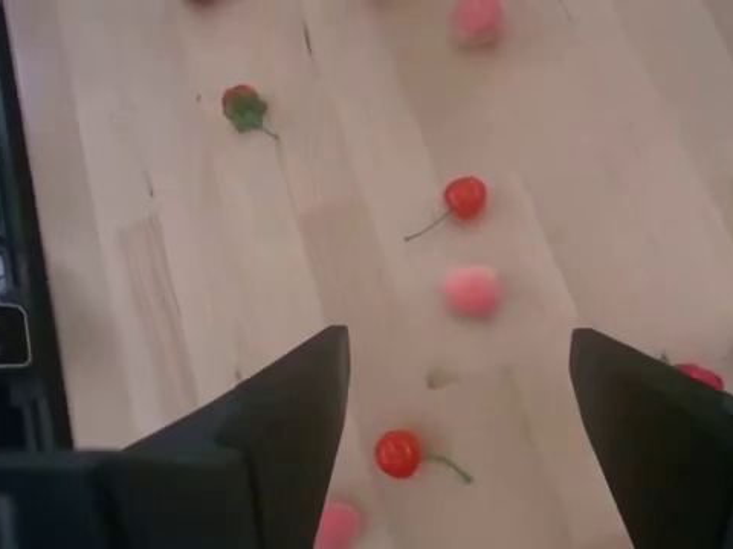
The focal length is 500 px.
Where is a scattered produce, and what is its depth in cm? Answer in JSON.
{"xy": [471, 290], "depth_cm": 27.5}
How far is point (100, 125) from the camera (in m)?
0.363
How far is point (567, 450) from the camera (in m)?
0.267
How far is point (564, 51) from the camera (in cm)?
31.0
